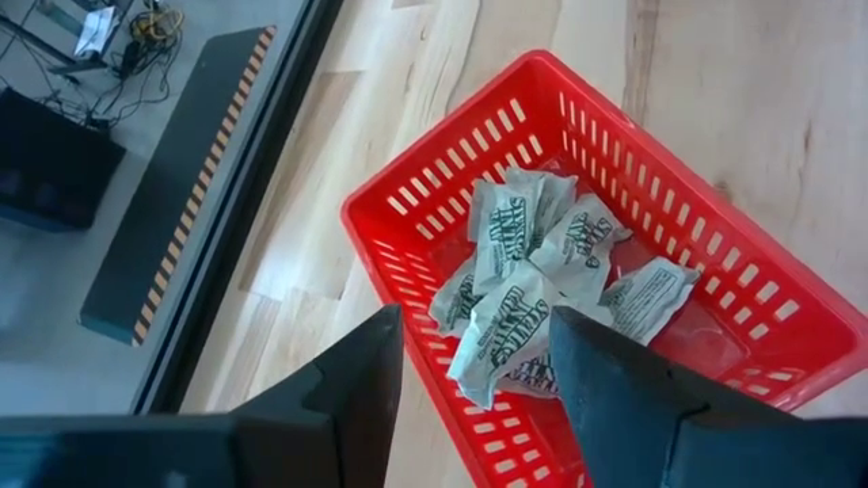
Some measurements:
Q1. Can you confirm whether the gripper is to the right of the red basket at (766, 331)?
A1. nope

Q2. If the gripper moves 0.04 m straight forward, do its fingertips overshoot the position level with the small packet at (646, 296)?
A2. nope

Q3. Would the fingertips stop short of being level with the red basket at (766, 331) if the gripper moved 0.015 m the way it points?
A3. yep

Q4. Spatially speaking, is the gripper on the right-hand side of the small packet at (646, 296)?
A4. nope

